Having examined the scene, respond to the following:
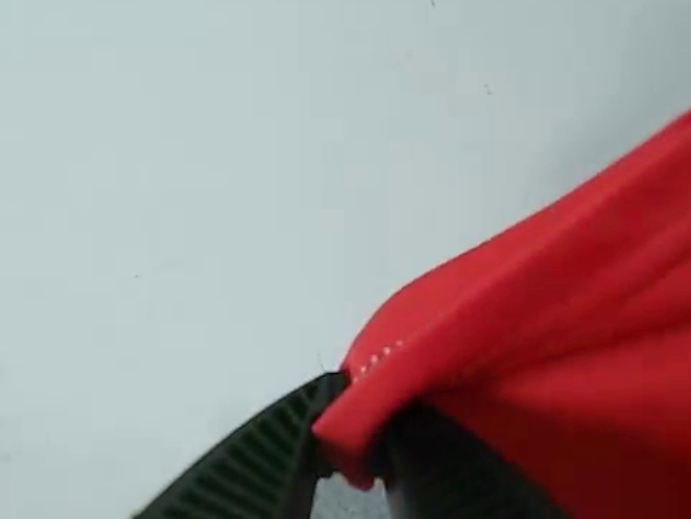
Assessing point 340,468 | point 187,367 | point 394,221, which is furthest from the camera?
point 187,367

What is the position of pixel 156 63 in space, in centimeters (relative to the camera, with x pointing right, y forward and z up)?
(-9.0, 32.1, 9.4)

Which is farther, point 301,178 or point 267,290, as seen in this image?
point 267,290

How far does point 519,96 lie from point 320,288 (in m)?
0.163

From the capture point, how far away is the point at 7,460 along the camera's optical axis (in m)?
0.446

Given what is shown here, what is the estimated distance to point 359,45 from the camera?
32.7 cm

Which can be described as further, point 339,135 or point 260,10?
point 339,135

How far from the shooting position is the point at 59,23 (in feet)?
1.008

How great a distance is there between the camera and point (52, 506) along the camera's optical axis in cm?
47.8

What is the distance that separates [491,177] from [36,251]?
257mm

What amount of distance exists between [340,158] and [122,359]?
0.619ft

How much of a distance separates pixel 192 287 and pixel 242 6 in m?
0.163

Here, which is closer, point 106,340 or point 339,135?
point 339,135

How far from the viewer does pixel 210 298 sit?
0.398 meters

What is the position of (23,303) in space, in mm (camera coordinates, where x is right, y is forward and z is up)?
(-183, 382, -25)

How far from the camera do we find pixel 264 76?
1.081 ft

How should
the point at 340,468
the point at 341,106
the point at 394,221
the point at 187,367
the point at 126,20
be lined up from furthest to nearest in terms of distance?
the point at 187,367 > the point at 394,221 > the point at 341,106 > the point at 126,20 > the point at 340,468

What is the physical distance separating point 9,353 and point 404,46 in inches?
11.43

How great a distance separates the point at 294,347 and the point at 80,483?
0.617ft

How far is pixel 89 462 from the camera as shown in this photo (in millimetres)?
459

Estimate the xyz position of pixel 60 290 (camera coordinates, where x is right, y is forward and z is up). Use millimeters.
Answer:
(-161, 381, -18)

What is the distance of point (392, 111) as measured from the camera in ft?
1.139

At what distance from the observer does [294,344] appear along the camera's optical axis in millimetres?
427
